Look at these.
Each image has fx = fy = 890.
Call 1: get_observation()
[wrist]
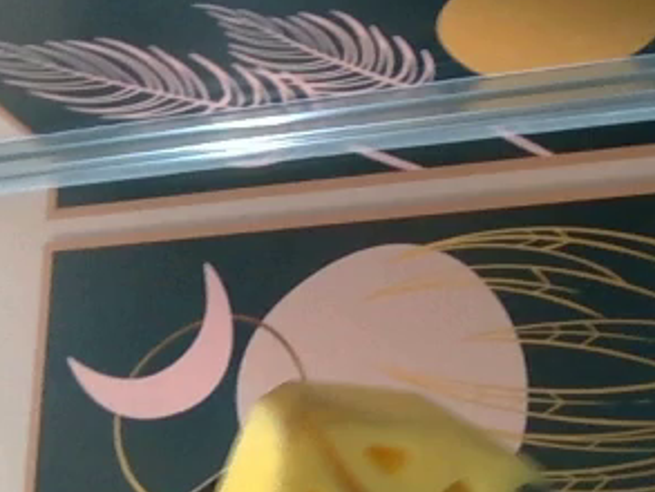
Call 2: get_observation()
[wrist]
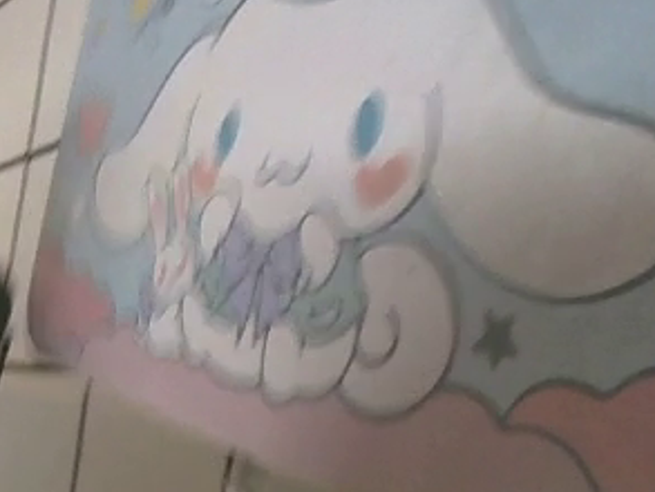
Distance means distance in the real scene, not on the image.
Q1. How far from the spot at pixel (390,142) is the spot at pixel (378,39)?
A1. 1.5 cm

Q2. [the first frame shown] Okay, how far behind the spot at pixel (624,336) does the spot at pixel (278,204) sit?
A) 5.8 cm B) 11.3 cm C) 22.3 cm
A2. B

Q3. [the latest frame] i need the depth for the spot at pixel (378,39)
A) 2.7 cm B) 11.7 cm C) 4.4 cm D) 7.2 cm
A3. B

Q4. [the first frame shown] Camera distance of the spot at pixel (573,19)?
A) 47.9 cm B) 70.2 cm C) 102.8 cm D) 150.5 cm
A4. B

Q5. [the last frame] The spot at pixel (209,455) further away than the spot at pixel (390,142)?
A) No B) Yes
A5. B

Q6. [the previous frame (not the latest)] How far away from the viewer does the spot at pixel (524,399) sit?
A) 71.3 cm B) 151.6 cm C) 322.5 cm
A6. A

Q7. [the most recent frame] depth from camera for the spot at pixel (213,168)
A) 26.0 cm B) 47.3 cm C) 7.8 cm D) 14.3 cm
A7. D

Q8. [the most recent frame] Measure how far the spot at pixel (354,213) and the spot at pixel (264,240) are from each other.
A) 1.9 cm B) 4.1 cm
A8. A

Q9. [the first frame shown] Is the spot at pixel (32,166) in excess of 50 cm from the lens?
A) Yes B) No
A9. A

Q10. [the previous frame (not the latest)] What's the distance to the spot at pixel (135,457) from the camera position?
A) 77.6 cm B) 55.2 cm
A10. A

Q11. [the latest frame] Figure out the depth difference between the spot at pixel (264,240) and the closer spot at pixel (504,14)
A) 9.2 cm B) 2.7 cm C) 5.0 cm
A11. B

